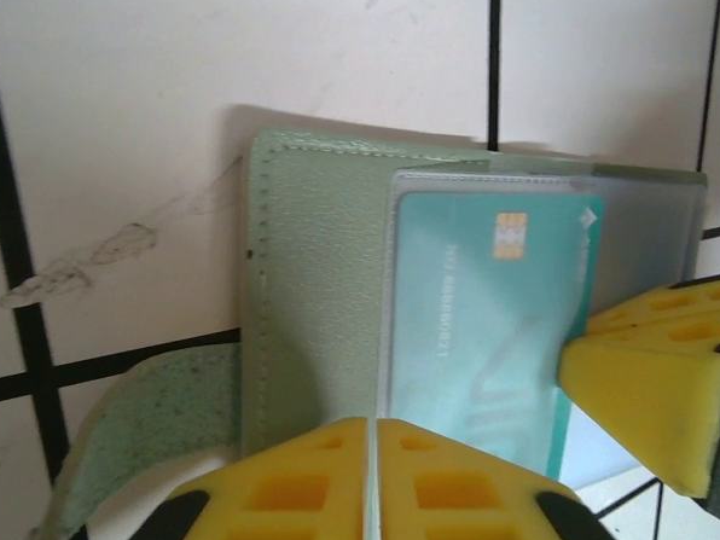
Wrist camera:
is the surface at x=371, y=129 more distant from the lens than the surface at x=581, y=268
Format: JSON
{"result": false}

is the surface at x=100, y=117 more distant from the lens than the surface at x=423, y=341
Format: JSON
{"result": false}

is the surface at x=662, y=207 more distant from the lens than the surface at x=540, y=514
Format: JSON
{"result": true}

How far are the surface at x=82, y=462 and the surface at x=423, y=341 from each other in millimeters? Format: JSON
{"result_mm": 70}

